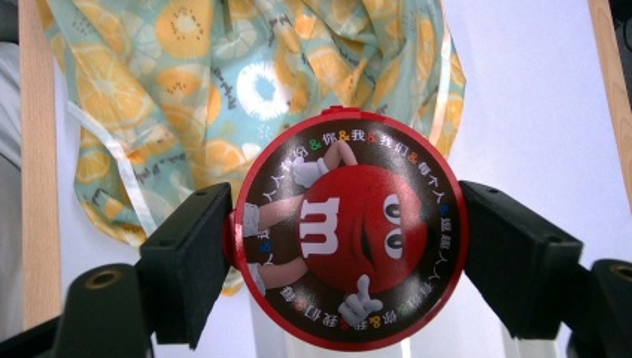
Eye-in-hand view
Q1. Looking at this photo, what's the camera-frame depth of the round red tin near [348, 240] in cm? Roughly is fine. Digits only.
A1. 9

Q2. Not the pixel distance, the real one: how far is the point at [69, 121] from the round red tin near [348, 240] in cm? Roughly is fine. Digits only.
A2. 23

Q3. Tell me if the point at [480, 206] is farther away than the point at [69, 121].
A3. No.

